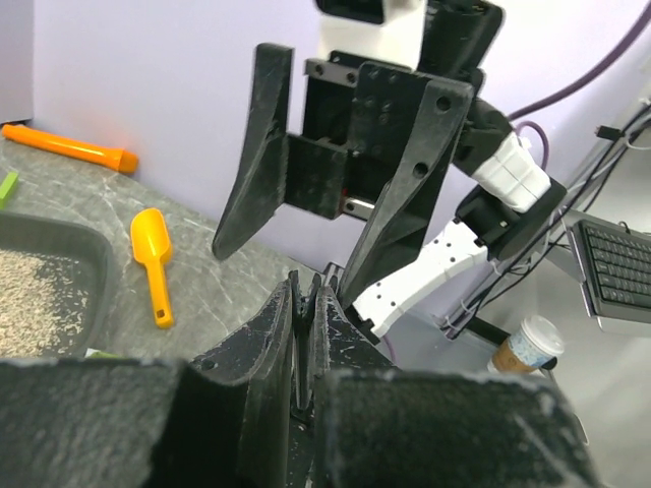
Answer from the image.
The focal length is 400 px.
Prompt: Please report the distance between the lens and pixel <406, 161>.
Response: 19.7 cm

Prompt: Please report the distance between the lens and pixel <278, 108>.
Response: 22.0 cm

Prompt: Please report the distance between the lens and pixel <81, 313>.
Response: 54.8 cm

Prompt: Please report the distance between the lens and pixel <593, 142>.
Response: 66.1 cm

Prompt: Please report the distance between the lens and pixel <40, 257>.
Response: 58.5 cm

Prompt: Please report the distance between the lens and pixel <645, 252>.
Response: 64.4 cm

